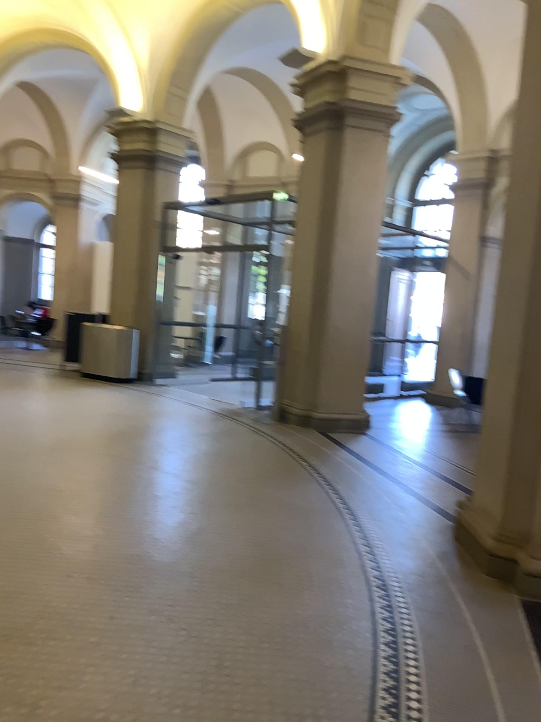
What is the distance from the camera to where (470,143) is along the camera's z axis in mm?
4211

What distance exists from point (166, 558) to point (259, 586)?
617 millimetres

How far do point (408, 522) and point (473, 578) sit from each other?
34.4 inches

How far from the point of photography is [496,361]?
3740 millimetres

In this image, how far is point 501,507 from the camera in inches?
148

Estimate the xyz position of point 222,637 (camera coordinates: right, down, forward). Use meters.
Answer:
(-0.22, 1.31, 2.76)

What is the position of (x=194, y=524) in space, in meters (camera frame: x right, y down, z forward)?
(-0.51, 1.17, 4.10)

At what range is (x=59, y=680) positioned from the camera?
2371mm

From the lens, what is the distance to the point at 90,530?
152 inches

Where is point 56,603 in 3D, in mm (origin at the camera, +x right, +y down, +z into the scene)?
(-1043, 1225, 2930)

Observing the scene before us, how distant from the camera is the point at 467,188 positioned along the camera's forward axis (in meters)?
4.29

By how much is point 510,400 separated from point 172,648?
2.35 meters

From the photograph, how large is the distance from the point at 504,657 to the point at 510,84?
136 inches

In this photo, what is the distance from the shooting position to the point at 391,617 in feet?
10.1

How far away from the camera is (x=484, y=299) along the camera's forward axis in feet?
13.4

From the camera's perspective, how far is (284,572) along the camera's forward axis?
11.4ft

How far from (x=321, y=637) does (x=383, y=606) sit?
1.68 ft
